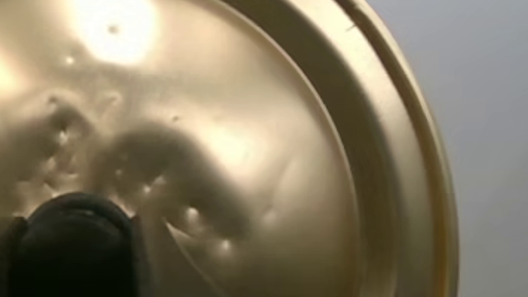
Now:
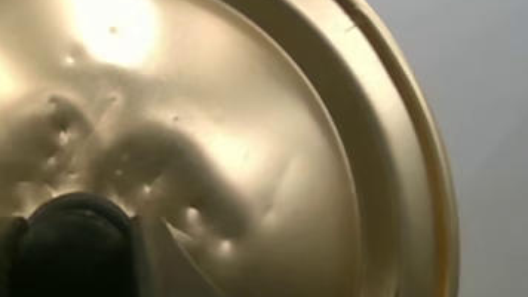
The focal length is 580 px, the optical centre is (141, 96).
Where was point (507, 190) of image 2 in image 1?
[523, 213]
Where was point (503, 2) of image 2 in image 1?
[515, 24]
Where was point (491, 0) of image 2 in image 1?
[503, 23]
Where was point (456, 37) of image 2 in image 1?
[468, 60]
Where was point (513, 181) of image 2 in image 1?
out of view
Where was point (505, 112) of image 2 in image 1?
[519, 134]
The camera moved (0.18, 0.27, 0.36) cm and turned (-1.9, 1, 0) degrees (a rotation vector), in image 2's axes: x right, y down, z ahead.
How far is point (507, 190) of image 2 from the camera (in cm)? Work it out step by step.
Same point in image 1: (523, 213)
Lens distortion: too large to triangulate
Estimated depth ≈ 51.2 cm
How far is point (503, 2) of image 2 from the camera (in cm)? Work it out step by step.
Same point in image 1: (515, 24)
Lens distortion: too large to triangulate
Estimated depth ≈ 47.9 cm
